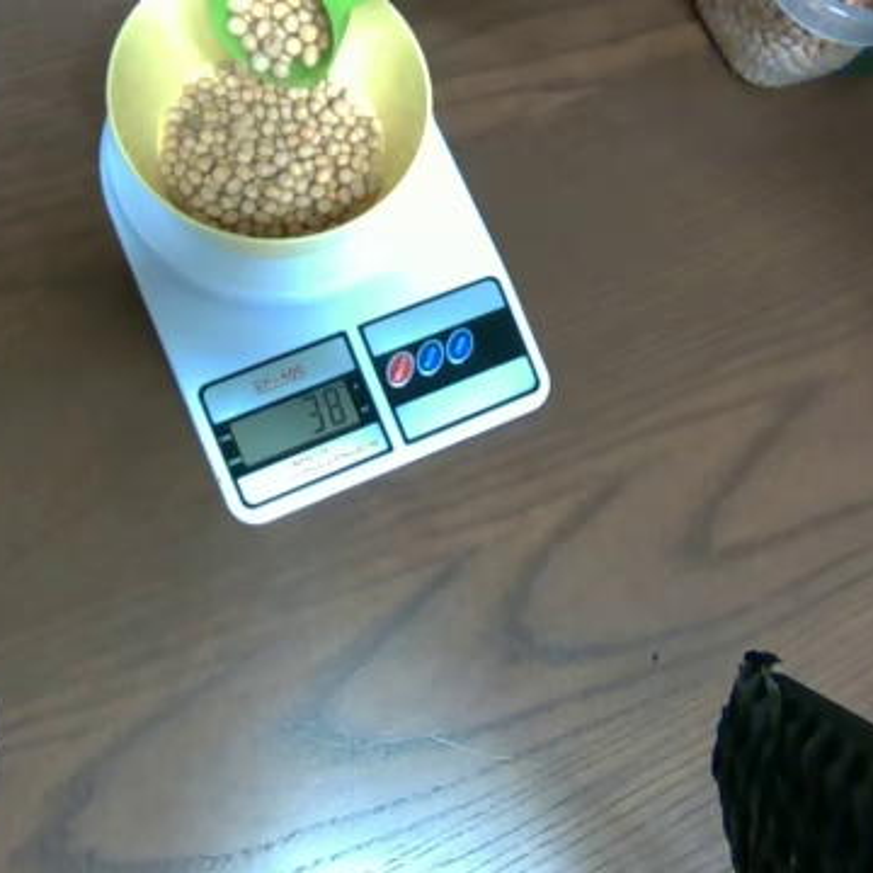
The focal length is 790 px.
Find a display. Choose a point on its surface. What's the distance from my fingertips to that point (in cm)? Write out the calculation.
Where the fingertips would meet: pixel (352, 716), depth ≈ 9.5 cm
Display: pixel (318, 413), depth ≈ 33.3 cm
Ahead = object depth − fingertip depth = 33.3 − 9.5 = 23.8 cm
Right of the fingertips ≈ -1.7 cm
Down from the fingertips ≈ -4.4 cm
Straight-line distance = √(ahead² + right² + down²) = √(23.8² + (-1.7)² + (-4.4)²) = 24.3 cm
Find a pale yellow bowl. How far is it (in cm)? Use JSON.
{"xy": [168, 49], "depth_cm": 30.6}
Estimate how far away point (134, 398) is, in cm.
34.3
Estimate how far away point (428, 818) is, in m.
0.325
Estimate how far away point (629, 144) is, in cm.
39.4
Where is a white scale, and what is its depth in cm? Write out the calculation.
Pixel: (350, 350)
Opposite edges: (160, 334), (473, 209)
Size in the image = √((473 − 160)² + (334 − 209)²) = 337 px
True size ≈ 14.8 cm
Distance from the camera = focal length × true size ÷ size in the image = 790 × 14.8 ÷ 337 = 34.7 cm
